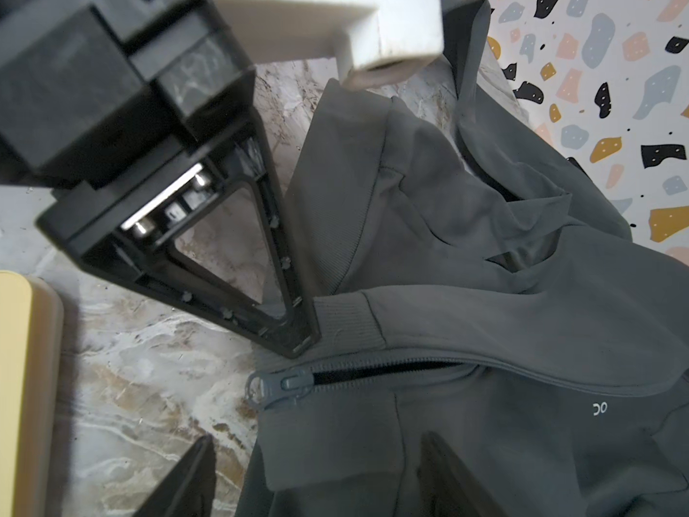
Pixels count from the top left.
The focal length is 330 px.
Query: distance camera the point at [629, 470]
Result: 31.8 cm
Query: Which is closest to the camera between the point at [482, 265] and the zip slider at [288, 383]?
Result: the zip slider at [288, 383]
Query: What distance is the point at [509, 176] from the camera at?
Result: 39.8 cm
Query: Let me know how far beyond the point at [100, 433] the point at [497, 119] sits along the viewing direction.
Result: 28.1 cm
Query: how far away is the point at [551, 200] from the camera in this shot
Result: 34.7 cm
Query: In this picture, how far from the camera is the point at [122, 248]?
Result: 8.7 cm
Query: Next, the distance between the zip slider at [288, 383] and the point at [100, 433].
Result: 13.7 cm
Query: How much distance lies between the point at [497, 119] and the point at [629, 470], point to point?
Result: 38.4 cm
